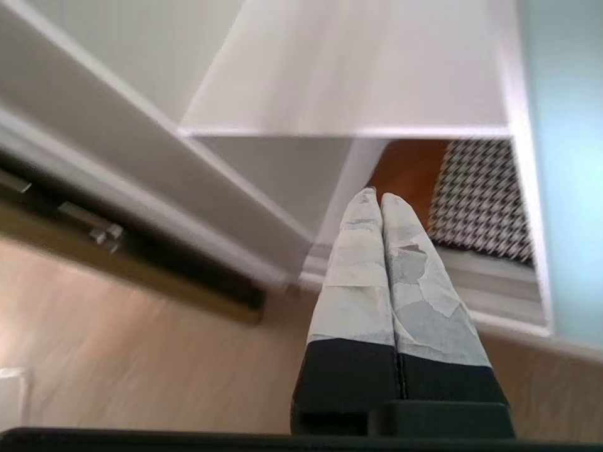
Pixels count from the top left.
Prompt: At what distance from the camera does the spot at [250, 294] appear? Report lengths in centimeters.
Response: ~114.7 centimeters.

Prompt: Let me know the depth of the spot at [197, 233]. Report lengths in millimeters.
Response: ~821 millimeters.

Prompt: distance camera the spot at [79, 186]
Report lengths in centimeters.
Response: ~70.5 centimeters.

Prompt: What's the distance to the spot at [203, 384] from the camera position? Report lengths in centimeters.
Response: ~111.9 centimeters.

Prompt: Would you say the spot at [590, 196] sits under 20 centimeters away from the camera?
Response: No.

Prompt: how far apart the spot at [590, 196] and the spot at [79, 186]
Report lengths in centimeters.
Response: ~72.4 centimeters.

